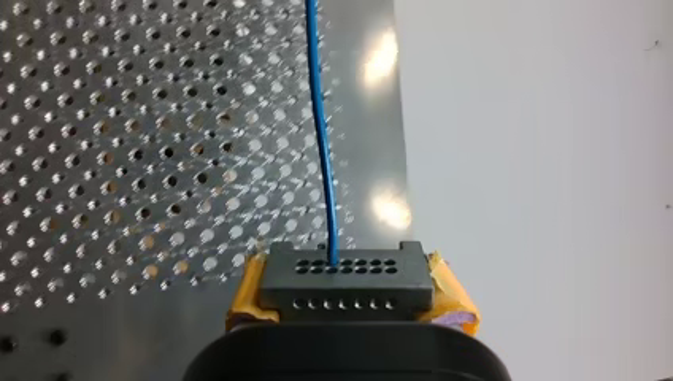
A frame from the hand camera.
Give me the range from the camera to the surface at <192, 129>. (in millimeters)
Approximately 333 millimeters
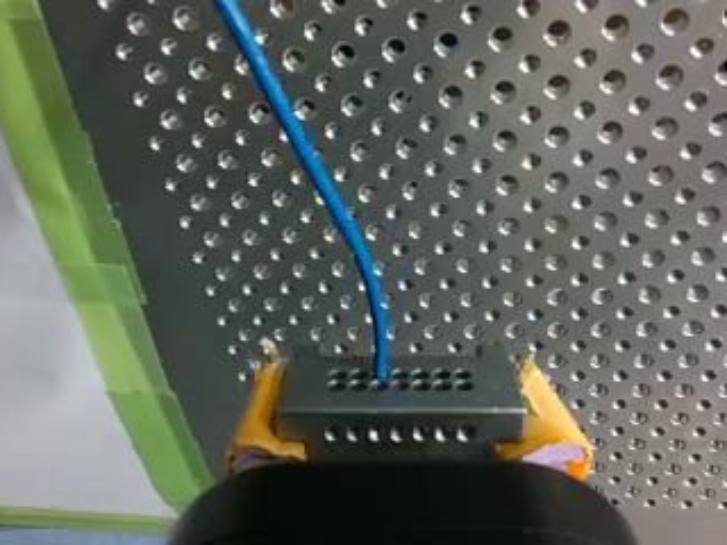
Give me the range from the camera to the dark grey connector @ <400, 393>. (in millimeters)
Approximately 115 millimeters
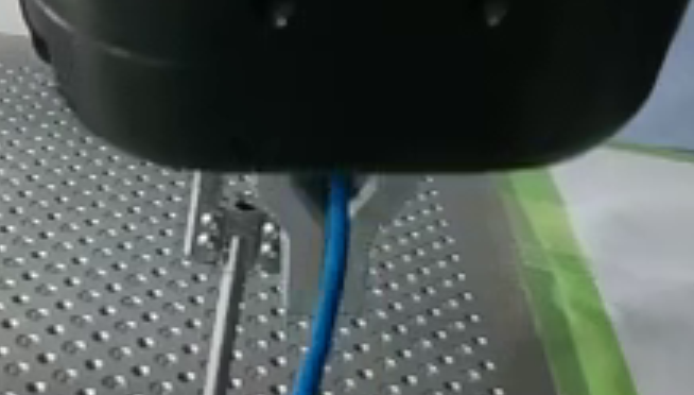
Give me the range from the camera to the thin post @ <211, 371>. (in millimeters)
Approximately 316 millimeters
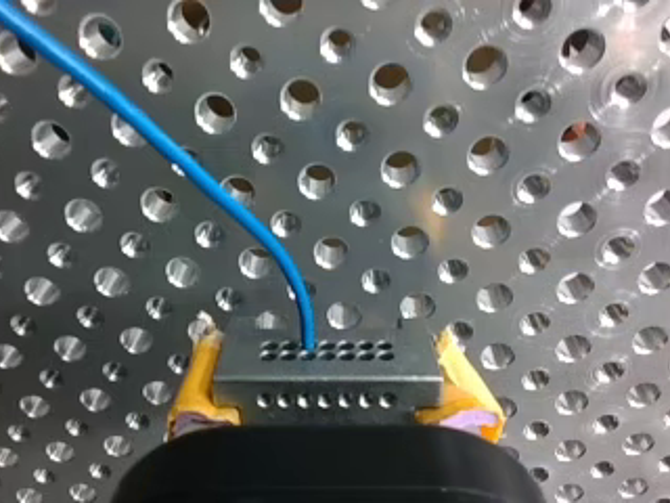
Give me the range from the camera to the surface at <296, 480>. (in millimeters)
Approximately 74 millimeters
